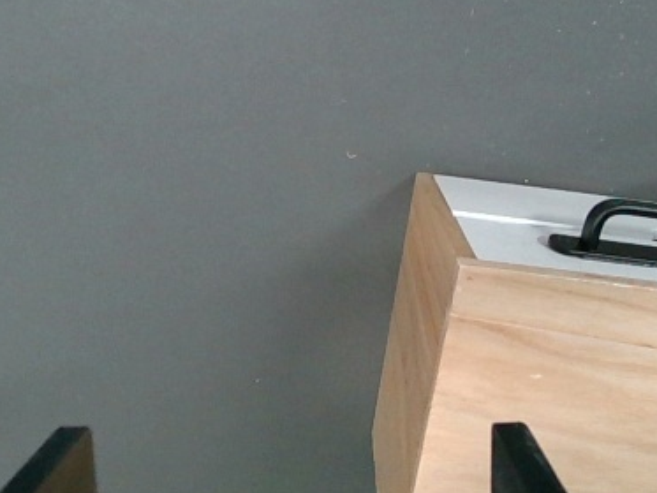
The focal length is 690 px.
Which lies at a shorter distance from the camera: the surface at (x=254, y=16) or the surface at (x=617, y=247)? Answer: surface at (x=617, y=247)
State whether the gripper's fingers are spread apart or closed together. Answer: Spread apart
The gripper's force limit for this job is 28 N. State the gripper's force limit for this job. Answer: The gripper's force limit is 28 N.
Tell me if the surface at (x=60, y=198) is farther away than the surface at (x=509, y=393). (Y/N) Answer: Y
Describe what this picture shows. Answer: A light wooden box-like unit with a white panel and a black handle sits on a plain grey surface, with the dark tips of a gripper at the bottom edge.
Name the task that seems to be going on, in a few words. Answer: Possibly approaching a wooden cabinet
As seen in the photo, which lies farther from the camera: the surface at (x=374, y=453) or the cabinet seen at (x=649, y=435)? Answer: surface at (x=374, y=453)
